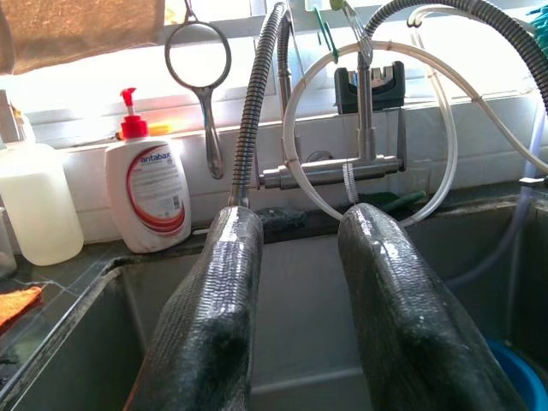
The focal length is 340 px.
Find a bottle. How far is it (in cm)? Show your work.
Location: (147, 188)
Endpoints: (122, 91), (162, 249)
Size in pixels = sqrt((162 - 122)**2 + (249 - 91)**2) = 163 px
True size ~ 19.3 cm
Depth = focal length * true size / size in pixels = 340 * 19.3 / 163 = 40.3 cm
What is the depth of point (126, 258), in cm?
41.5
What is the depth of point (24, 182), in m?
0.392
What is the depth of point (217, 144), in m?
0.455
